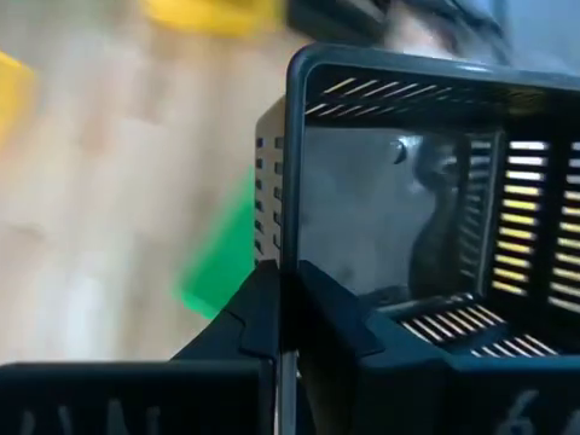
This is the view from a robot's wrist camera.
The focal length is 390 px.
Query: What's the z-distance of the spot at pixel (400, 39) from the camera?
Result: 22.8 inches.
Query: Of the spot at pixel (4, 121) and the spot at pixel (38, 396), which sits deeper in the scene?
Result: The spot at pixel (4, 121).
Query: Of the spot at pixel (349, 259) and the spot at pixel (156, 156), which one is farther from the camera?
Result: The spot at pixel (156, 156).
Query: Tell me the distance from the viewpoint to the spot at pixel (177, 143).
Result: 17.3 inches.
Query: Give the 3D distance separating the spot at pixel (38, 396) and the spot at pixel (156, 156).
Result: 16.7 inches.
